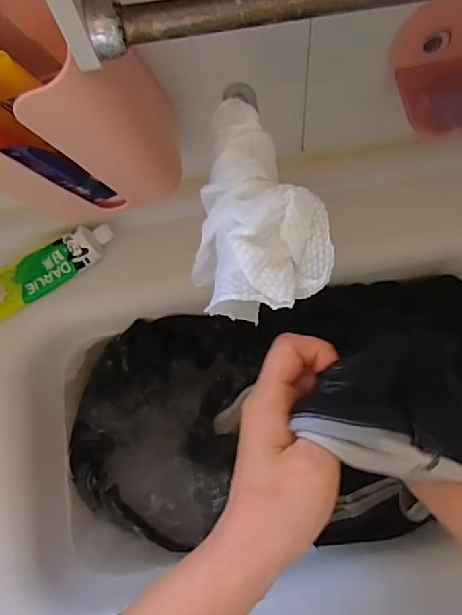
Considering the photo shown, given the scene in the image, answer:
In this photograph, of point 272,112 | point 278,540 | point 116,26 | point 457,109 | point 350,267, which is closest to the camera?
point 278,540

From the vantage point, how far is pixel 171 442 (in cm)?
55.1

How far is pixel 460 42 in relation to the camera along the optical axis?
40.5 centimetres

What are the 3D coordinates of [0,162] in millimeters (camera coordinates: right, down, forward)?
(-162, -102, 368)

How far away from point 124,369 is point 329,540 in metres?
0.29

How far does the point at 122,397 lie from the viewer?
56.3 centimetres

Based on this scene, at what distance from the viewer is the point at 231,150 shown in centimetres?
28.5

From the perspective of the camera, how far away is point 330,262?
0.27 m

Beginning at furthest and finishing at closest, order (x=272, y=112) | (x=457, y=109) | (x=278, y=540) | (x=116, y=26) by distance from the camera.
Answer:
(x=272, y=112), (x=457, y=109), (x=116, y=26), (x=278, y=540)

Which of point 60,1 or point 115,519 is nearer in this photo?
point 60,1

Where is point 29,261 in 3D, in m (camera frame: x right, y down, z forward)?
(-0.211, -0.048, 0.541)

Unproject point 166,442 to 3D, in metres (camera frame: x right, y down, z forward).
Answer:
(-0.070, 0.151, 0.551)

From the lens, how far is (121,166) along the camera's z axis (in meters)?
0.40

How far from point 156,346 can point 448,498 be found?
1.152ft

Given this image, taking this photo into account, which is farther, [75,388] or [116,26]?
[75,388]

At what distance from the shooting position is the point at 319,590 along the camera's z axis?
469 mm

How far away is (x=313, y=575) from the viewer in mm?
475

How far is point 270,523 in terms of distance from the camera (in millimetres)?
237

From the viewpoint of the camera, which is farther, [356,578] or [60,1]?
[356,578]

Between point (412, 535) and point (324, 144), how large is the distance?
41.3 centimetres

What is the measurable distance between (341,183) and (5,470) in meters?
0.46

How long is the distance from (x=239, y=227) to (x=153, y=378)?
0.34m

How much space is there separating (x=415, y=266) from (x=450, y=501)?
1.038ft
